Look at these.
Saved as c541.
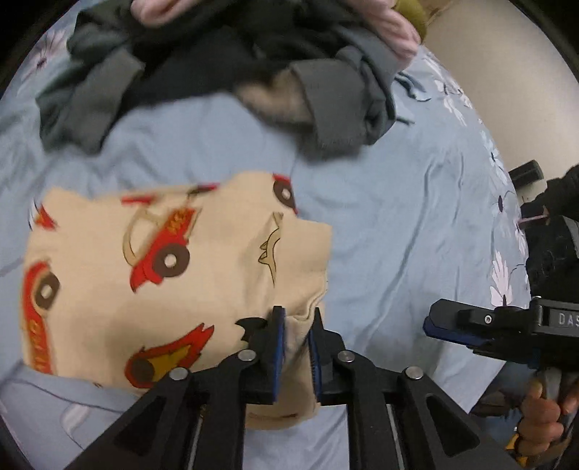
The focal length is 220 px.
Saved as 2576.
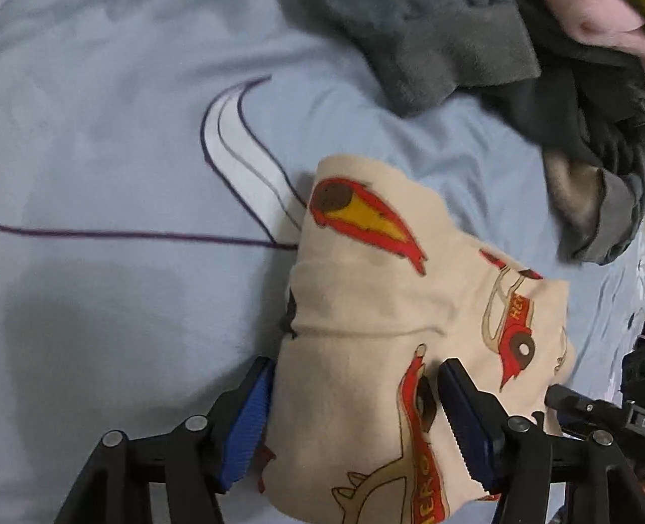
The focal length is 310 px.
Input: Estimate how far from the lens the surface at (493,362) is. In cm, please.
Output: 14 cm.
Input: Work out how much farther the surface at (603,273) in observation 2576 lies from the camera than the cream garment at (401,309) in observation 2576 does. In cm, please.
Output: 20 cm.
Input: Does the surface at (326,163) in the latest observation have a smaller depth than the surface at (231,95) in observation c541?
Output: Yep.
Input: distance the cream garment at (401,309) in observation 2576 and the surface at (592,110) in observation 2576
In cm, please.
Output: 27 cm.
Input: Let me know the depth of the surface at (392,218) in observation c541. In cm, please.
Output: 21 cm.
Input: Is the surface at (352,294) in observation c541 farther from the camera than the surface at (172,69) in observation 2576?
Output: Yep.
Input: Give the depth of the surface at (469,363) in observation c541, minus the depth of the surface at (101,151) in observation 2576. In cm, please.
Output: 13 cm.
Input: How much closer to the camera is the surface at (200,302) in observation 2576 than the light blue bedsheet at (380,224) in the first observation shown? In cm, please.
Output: 9 cm.
